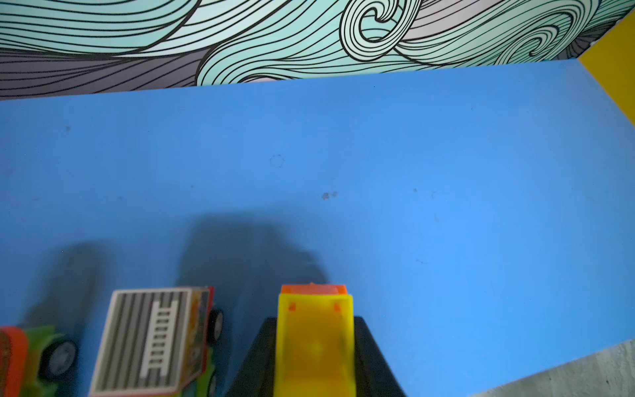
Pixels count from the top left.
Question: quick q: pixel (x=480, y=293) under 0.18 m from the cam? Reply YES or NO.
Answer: YES

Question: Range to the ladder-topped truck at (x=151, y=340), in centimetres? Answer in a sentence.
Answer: The ladder-topped truck at (x=151, y=340) appears at a camera distance of 7.3 cm.

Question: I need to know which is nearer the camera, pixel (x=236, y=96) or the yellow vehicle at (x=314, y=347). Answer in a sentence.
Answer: Of pixel (x=236, y=96) and the yellow vehicle at (x=314, y=347), the one in front from the camera's view is the yellow vehicle at (x=314, y=347).

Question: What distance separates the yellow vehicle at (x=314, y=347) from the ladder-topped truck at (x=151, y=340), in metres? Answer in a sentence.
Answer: As the crow flies, the yellow vehicle at (x=314, y=347) to the ladder-topped truck at (x=151, y=340) is 0.053 m.

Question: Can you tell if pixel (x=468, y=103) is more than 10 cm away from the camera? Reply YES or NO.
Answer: YES

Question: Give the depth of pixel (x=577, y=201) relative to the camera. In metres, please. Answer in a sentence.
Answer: Pixel (x=577, y=201) appears at a camera distance of 0.152 m.

